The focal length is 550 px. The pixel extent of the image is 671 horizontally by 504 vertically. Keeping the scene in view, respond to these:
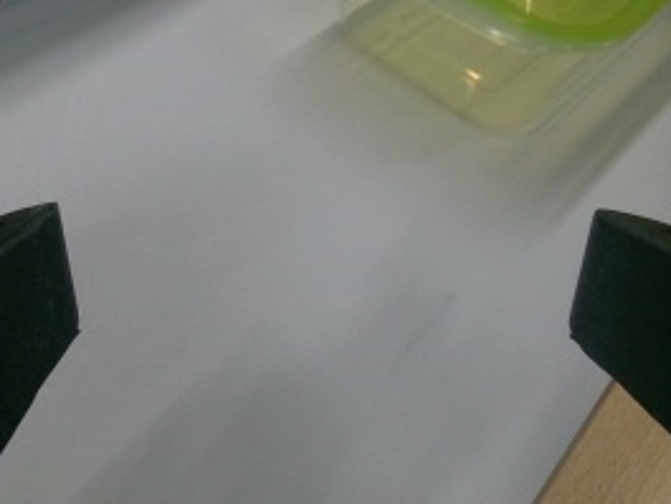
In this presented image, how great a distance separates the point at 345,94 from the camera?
200mm

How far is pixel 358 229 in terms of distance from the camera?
0.169 m

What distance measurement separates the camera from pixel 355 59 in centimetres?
21.1

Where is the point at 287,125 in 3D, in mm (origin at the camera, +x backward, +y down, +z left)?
(-189, -44, 17)

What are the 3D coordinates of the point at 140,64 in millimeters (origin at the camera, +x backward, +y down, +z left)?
(-197, -70, 73)

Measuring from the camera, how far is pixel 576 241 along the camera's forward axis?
177mm

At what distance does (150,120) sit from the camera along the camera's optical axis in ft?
0.602

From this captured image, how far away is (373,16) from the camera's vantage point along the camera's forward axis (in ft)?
0.743

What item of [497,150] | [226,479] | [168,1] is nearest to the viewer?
[226,479]

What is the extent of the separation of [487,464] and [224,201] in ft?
0.337

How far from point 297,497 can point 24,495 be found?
62 mm

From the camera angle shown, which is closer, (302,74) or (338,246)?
(338,246)

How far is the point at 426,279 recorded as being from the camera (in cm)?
16.3

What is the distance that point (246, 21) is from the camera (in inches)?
8.53

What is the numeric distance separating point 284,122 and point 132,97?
0.180ft

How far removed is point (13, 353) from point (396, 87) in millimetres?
166

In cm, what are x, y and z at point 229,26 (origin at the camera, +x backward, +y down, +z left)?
(-21.4, -9.0, 4.2)

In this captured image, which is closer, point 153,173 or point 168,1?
point 153,173

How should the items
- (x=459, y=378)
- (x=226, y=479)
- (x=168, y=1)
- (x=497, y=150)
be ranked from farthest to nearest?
(x=168, y=1), (x=497, y=150), (x=459, y=378), (x=226, y=479)

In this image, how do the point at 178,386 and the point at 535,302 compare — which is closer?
the point at 178,386

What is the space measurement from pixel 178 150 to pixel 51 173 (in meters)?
0.041

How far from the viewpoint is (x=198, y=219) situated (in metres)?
0.164

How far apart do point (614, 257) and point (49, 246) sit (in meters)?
0.090
